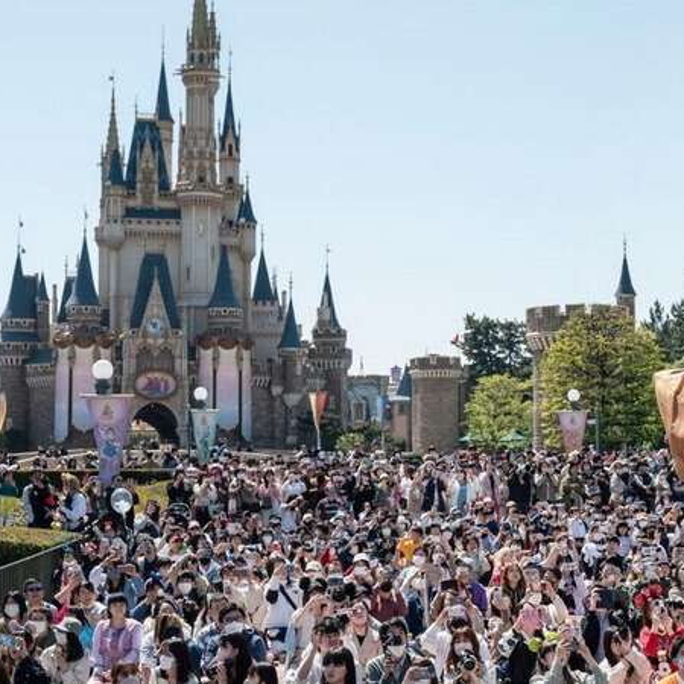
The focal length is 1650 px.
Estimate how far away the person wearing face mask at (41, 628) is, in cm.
1389.1
